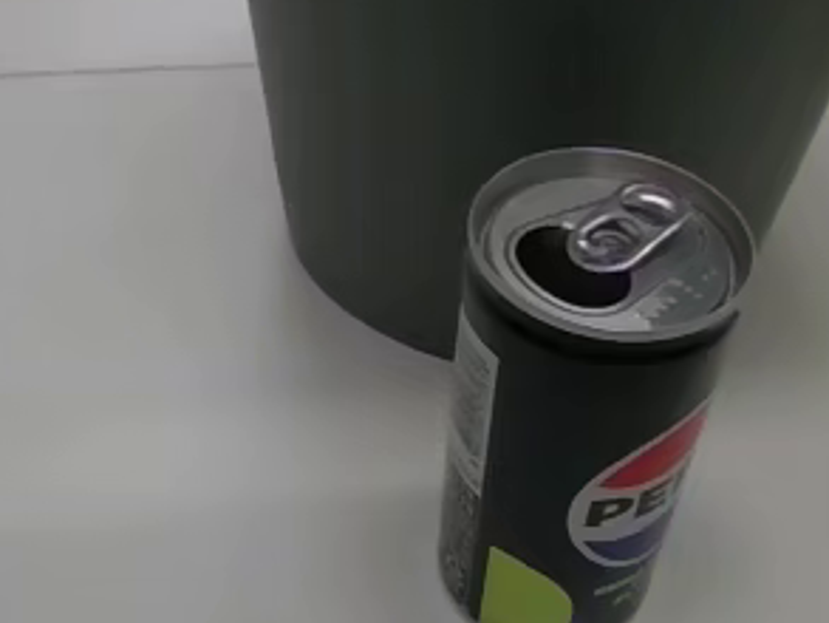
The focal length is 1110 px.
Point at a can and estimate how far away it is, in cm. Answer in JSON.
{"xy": [592, 324], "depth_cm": 19.1}
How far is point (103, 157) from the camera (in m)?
0.374
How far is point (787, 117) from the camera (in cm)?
27.8
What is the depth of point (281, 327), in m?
0.328
